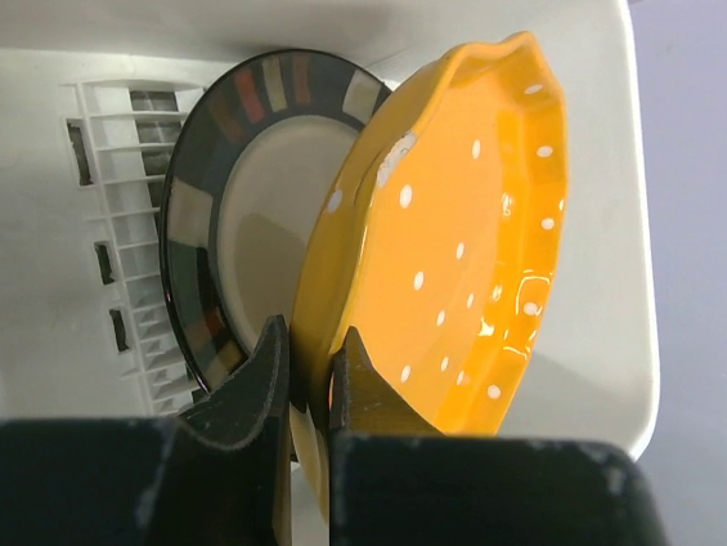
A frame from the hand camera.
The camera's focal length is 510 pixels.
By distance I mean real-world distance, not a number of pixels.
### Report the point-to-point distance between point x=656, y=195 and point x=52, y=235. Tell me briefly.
Roughly 66.6 cm.

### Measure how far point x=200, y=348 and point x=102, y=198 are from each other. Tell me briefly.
Just about 7.9 cm.

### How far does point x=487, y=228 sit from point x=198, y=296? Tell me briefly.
approx 13.3 cm

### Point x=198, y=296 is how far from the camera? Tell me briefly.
The camera is 21.4 cm from point x=198, y=296.

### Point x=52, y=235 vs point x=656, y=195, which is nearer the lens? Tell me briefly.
Point x=52, y=235 is closest.

